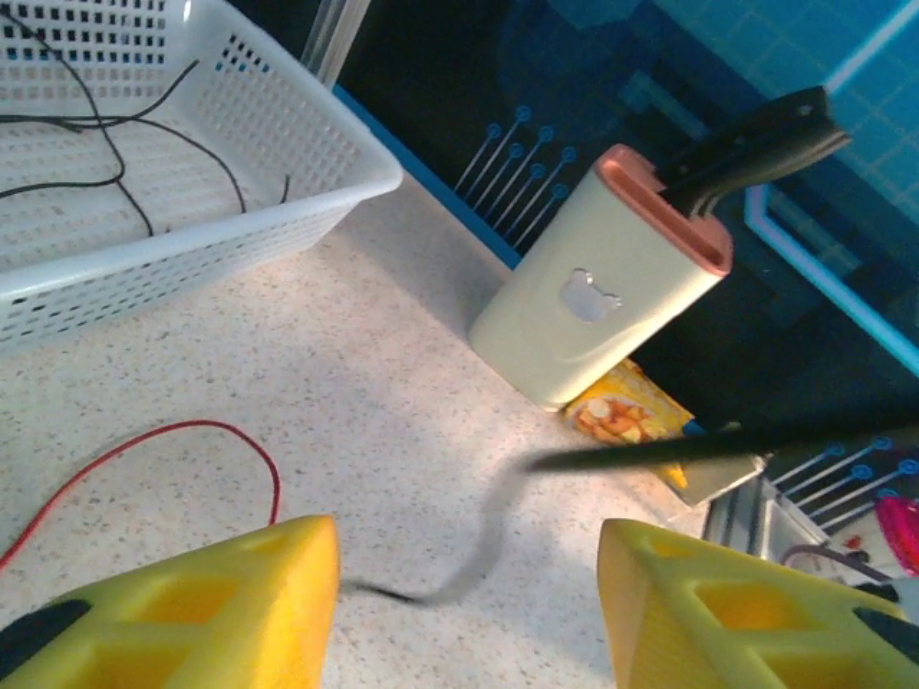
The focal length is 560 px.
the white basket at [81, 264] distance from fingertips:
0.239 m
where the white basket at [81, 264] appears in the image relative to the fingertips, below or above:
above
